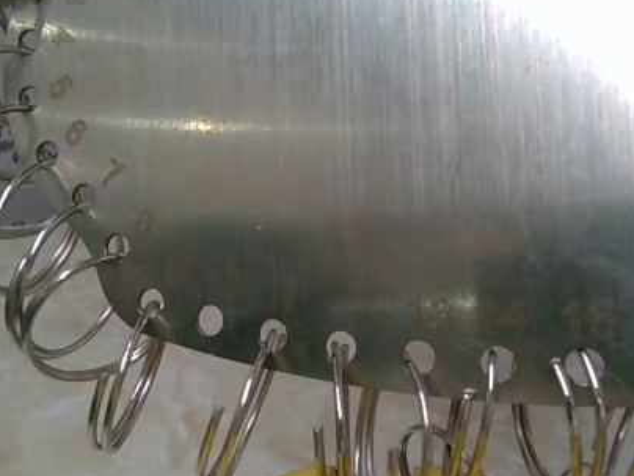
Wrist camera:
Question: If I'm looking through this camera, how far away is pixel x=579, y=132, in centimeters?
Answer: About 7.1 centimeters.

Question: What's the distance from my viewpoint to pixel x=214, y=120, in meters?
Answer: Looks like 0.088 meters.

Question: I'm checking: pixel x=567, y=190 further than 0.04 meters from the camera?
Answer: yep

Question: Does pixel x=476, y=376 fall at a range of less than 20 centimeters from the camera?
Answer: yep

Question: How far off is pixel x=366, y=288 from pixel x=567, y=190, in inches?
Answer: Roughly 1.1 inches.

